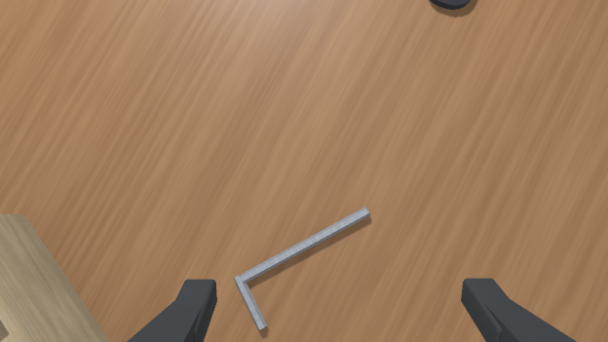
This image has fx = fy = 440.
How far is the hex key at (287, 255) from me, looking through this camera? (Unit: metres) approx. 0.182 m
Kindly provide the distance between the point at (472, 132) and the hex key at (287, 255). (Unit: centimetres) approx. 9.5 cm
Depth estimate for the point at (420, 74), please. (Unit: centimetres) approx. 19.3 cm
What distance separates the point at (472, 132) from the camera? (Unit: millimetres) approx. 187 mm
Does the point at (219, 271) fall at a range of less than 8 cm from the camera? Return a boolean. false
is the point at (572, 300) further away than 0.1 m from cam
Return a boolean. true
